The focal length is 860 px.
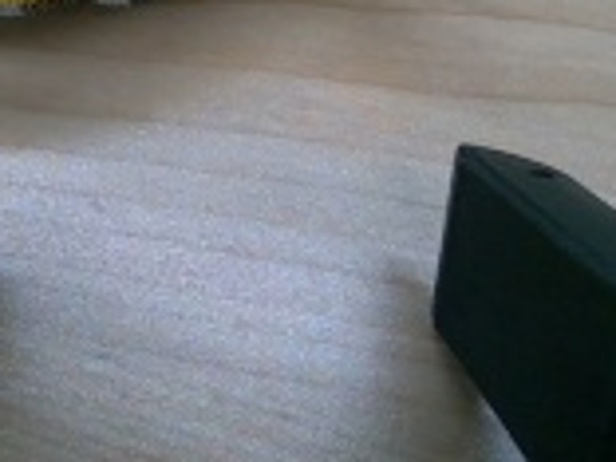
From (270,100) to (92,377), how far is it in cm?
4.7

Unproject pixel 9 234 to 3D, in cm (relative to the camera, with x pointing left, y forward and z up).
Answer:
(3.9, 10.9, -0.1)

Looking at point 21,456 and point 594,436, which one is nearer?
point 594,436

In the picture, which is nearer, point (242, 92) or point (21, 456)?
point (21, 456)

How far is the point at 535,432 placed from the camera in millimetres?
84

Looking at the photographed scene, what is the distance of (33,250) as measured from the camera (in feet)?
0.355

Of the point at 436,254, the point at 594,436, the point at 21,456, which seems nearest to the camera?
the point at 594,436

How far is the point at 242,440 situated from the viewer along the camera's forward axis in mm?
104

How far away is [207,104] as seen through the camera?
12.2 cm

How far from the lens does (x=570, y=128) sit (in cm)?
13.1

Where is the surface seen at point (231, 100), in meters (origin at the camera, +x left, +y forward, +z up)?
(0.011, 0.123, 0.019)

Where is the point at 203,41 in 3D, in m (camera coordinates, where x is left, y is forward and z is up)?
(0.016, 0.127, 0.028)

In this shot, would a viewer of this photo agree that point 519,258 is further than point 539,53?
No

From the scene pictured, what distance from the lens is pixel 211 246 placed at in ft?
0.371

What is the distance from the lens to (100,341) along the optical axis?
0.105m

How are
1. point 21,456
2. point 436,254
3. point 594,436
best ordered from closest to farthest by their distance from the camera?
point 594,436, point 21,456, point 436,254

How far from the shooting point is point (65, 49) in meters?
0.122

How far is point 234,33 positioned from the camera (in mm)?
128

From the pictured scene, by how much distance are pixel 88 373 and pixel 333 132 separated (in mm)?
48

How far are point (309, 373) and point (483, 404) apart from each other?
0.021 meters

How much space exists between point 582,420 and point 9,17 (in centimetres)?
9.3

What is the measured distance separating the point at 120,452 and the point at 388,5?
78mm
